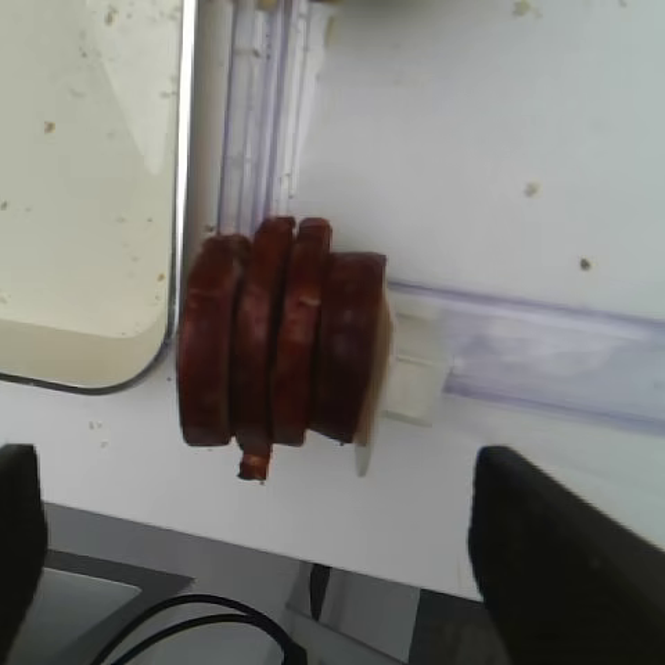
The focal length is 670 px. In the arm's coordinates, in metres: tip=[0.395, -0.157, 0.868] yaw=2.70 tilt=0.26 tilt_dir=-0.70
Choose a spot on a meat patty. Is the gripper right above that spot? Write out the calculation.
Meat patty: at (297, 340)
Spot straight below the gripper: (298, 404)
Offset right in the picture ≈ -0.001 m
Offset up in the picture ≈ 0.016 m
Picture right, in the arm's axes = (cos(yaw), sin(yaw)) = (cos(2.70), sin(2.70)) = (-0.904, 0.427)
Picture up, in the arm's axes = (-sin(yaw), cos(yaw)) = (-0.427, -0.904)
Move = offset right × picture right + offset up × picture up = -0.001 × (-0.904, 0.427) + 0.016 × (-0.427, -0.904) = (-0.006, -0.015) m
Target = tip + move = (0.395, -0.157) + (-0.006, -0.015) = (0.389, -0.172) m
Length of the move = √((-0.006)² + (-0.015)²) = 0.016 m
Lined up (within 0.02 m)? 0.016 < 0.02, so yes
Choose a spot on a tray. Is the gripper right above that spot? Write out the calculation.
Tray: at (22, 263)
Spot straight below the gripper: (298, 404)
Offset right in the picture ≈ -0.104 m
Offset up in the picture ≈ 0.013 m
Picture right, in the arm's axes = (cos(yaw), sin(yaw)) = (cos(2.70), sin(2.70)) = (-0.904, 0.427)
Picture up, in the arm's axes = (-sin(yaw), cos(yaw)) = (-0.427, -0.904)
Move = offset right × picture right + offset up × picture up = -0.104 × (-0.904, 0.427) + 0.013 × (-0.427, -0.904) = (0.088, -0.056) m
Target = tip + move = (0.395, -0.157) + (0.088, -0.056) = (0.483, -0.213) m
Length of the move = √(0.088² + (-0.056)²) = 0.104 m
Lined up (within 0.02 m)? 0.104 ≥ 0.02, so no
